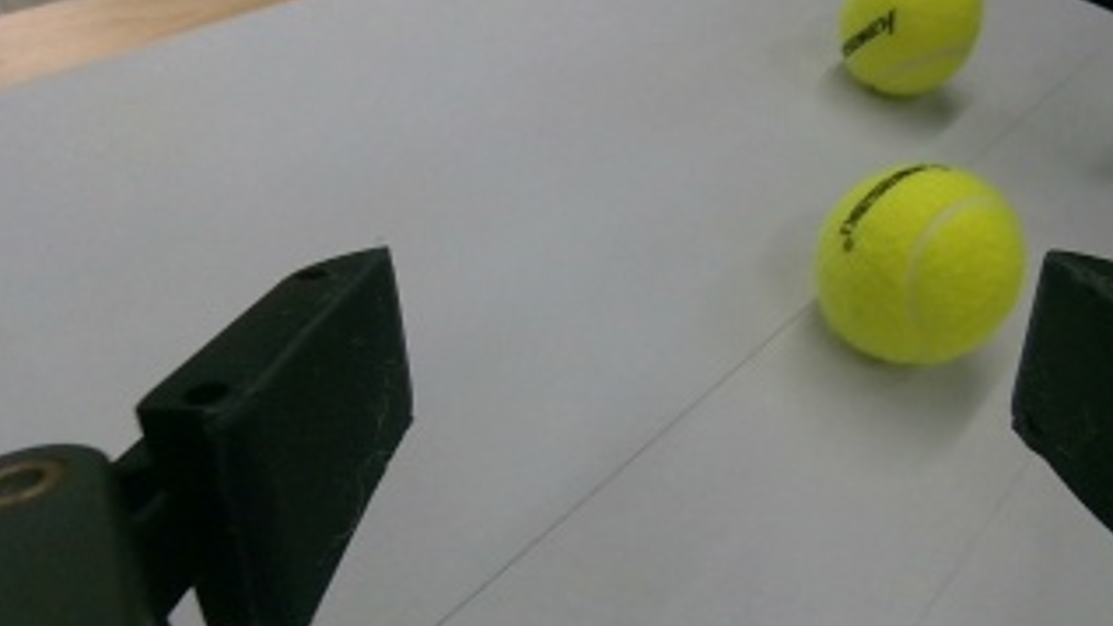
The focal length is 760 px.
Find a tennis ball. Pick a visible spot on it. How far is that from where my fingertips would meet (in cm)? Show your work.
Where the fingertips would meet: at (697, 323), depth: about 10.8 cm
Tennis ball: at (918, 260), depth: about 22.5 cm
Ahead = object depth - fingertip depth = 22.5 - 10.8 = 11.7 cm
Right of the fingertips: about 7.1 cm
Down from the fingertips: about -2.4 cm
Distance = sqrt(ahead^2 + right^2 + down^2) = sqrt(11.7^2 + 7.1^2 + (-2.4)^2) = 13.9 cm
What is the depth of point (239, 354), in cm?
7.3
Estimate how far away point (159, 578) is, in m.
0.066
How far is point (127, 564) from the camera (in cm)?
5.5
